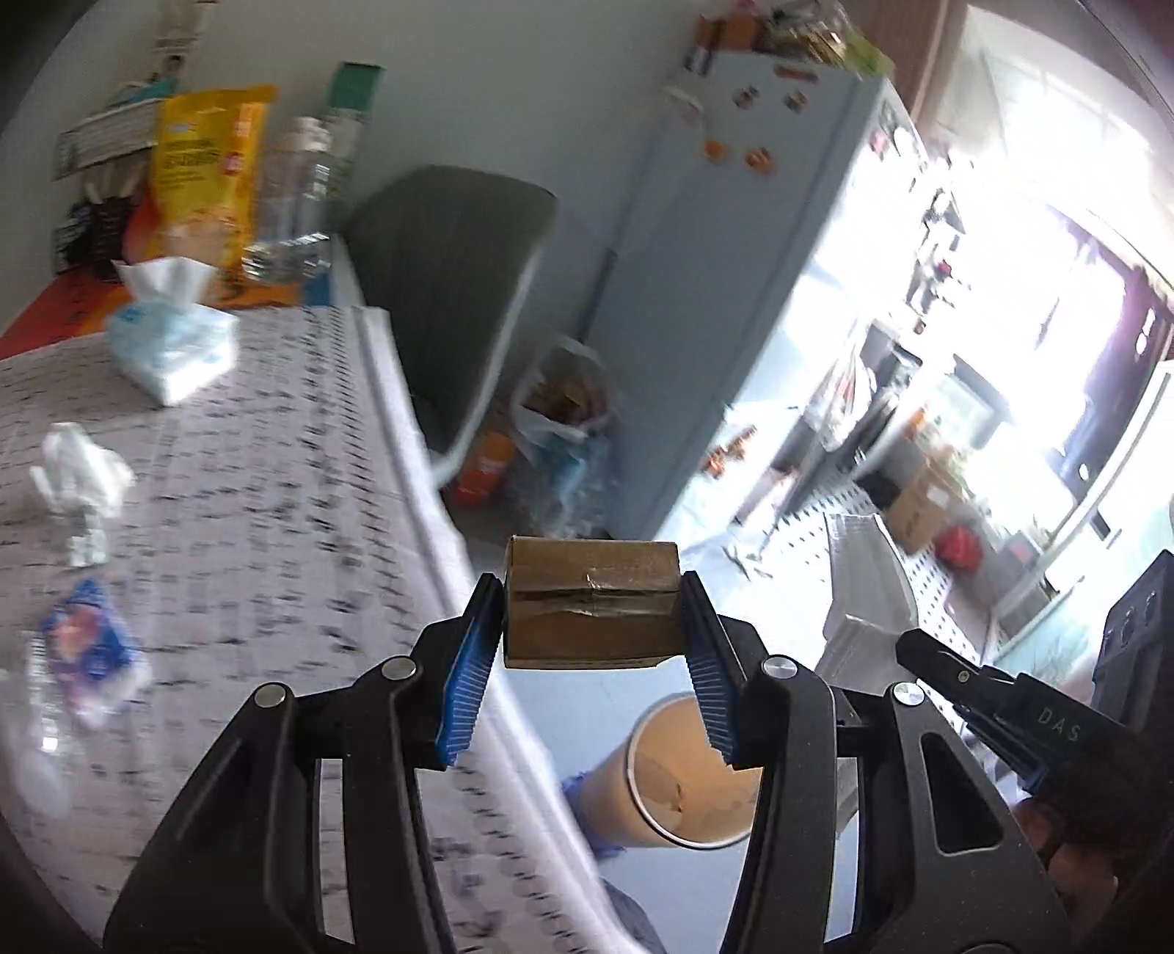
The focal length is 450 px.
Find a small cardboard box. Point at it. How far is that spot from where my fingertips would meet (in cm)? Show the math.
Where the fingertips would meet: pixel (584, 588), depth ≈ 13.1 cm
Small cardboard box: pixel (585, 604), depth ≈ 11.1 cm
Ahead = object depth - fingertip depth = 11.1 - 13.1 = -2.0 cm
Right of the fingertips ≈ 0.0 cm
Down from the fingertips ≈ -0.1 cm
Total distance = √(ahead² + right² + down²) = √((-2.0)² + 0.0² + (-0.1)²) = 2.0 cm
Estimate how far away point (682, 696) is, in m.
0.58
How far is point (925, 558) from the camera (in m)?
2.03
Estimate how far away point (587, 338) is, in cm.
129.7
